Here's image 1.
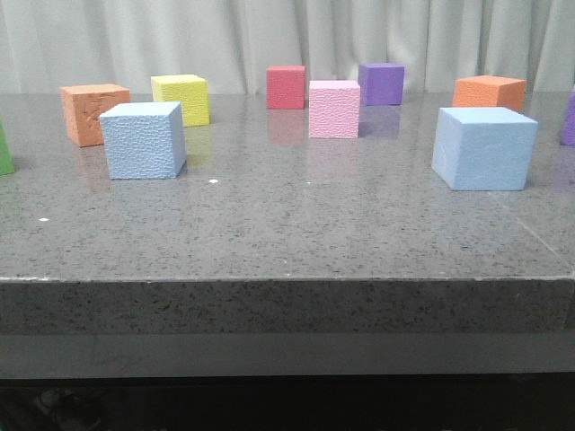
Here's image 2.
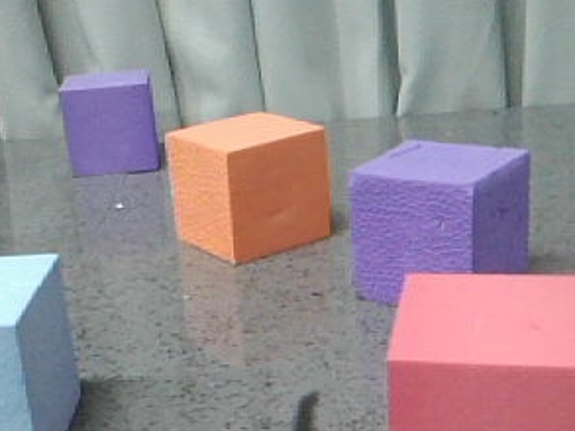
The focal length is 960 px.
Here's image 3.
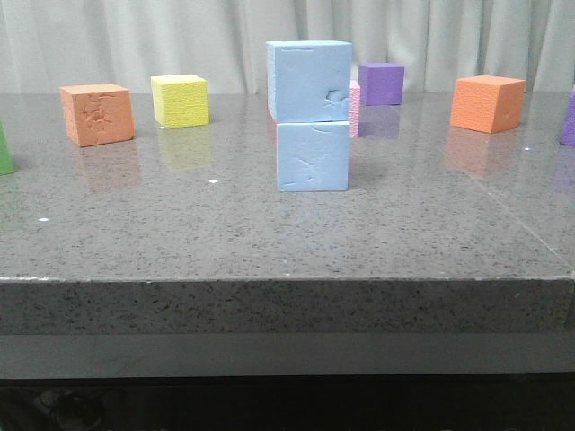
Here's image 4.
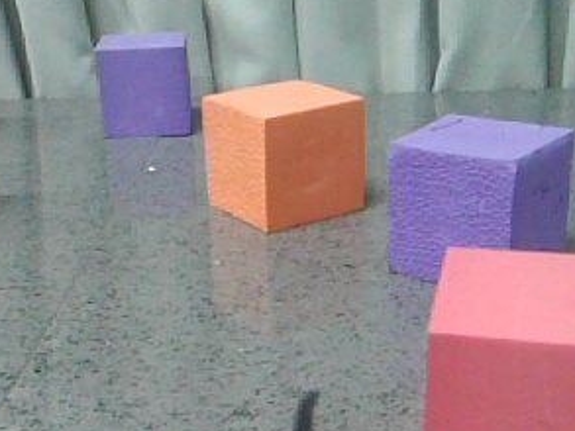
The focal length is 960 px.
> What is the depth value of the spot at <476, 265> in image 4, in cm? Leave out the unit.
28
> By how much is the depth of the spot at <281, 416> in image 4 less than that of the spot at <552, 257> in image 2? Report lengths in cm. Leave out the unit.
15
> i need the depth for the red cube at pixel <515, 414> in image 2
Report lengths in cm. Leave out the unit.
24
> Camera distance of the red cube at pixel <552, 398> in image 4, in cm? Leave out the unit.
24
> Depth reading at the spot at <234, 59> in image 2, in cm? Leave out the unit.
76
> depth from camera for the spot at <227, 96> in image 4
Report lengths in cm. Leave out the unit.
50
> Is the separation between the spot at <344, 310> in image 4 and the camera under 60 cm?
yes
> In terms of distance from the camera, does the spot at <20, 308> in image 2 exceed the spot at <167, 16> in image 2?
no
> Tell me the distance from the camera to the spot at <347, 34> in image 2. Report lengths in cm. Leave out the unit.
77
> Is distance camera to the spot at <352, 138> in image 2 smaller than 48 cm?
no
